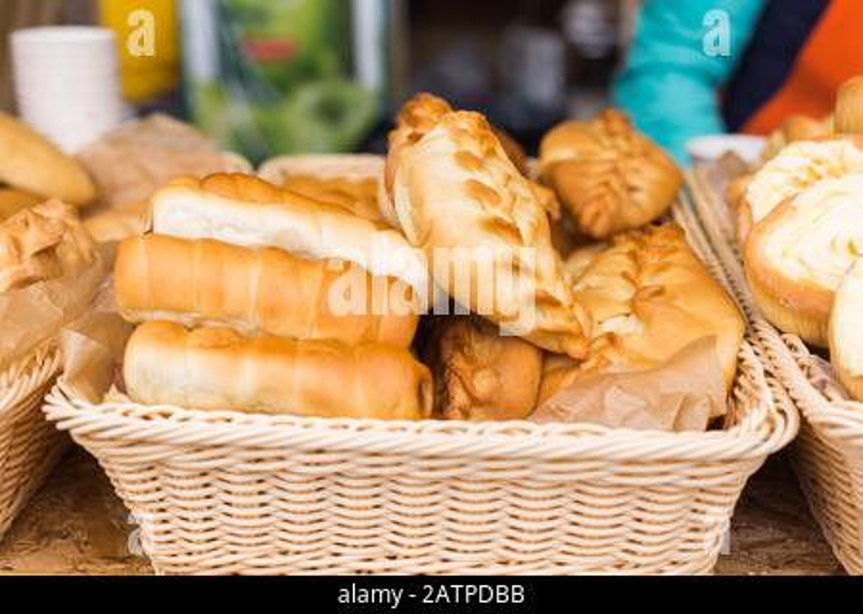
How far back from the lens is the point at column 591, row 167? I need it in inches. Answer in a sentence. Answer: From where the picture was taken, the point at column 591, row 167 is about 41.2 inches away.
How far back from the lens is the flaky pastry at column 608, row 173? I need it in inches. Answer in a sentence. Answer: From where the picture was taken, the flaky pastry at column 608, row 173 is about 41.0 inches away.
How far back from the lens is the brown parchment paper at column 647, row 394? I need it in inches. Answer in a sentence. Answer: From where the picture was taken, the brown parchment paper at column 647, row 394 is about 32.7 inches away.
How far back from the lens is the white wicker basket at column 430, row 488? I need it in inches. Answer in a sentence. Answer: From where the picture was taken, the white wicker basket at column 430, row 488 is about 31.4 inches away.
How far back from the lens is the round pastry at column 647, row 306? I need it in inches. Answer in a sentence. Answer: From where the picture was taken, the round pastry at column 647, row 306 is about 35.3 inches away.
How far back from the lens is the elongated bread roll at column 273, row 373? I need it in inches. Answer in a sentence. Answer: From where the picture was taken, the elongated bread roll at column 273, row 373 is about 31.7 inches away.
